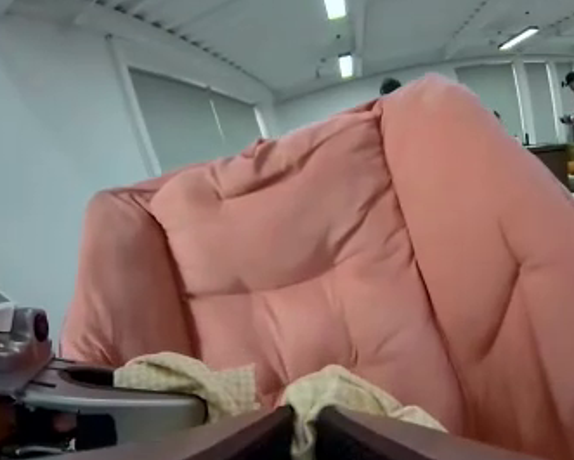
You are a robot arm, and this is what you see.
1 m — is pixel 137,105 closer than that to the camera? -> nope
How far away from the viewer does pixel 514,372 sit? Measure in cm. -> ~17.6 cm
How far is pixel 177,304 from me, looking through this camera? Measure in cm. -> ~37.4 cm
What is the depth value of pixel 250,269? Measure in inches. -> ~14.6 in
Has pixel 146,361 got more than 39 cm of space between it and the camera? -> nope
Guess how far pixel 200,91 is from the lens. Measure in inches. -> ~136.2 in
